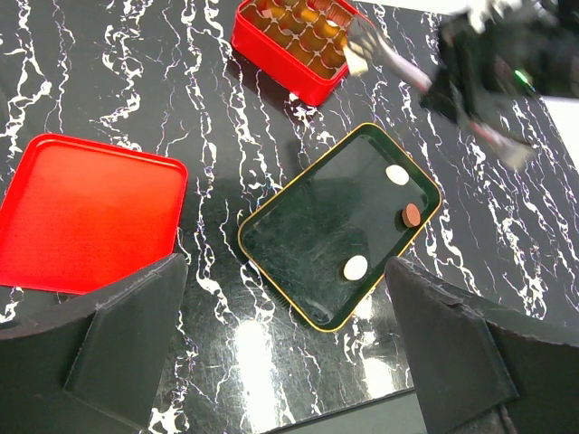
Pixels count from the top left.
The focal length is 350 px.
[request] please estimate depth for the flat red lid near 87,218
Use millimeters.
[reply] About 415 millimeters
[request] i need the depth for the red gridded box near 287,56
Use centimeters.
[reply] About 52.5 centimeters
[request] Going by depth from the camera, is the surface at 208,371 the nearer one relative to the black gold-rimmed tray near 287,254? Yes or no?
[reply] Yes
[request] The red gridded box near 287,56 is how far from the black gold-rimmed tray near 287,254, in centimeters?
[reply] About 29.5 centimeters
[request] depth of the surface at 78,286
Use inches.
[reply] About 15.3 inches
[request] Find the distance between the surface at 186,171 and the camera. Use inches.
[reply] About 18.3 inches
